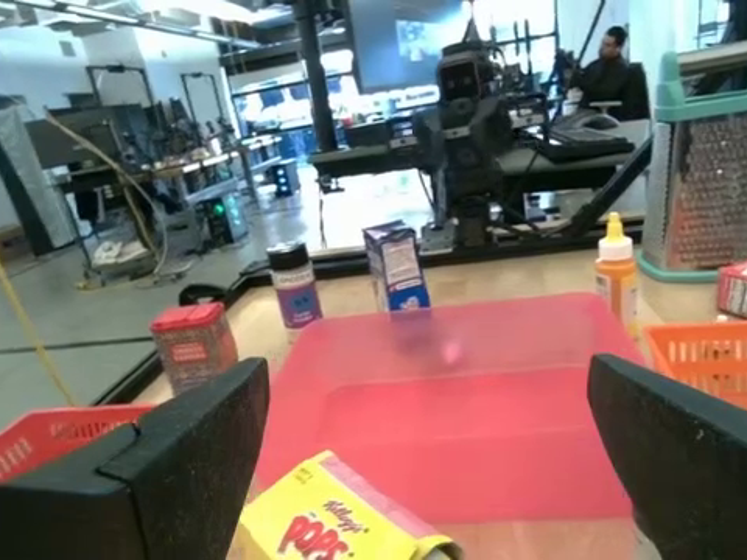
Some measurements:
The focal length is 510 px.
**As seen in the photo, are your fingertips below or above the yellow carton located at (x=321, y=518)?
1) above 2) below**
1

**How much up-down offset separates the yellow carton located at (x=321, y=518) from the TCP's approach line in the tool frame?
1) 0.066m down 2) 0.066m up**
1

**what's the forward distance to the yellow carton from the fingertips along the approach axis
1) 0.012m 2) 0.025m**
2

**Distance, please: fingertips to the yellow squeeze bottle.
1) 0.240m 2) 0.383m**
2

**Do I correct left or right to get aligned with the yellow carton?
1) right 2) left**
2

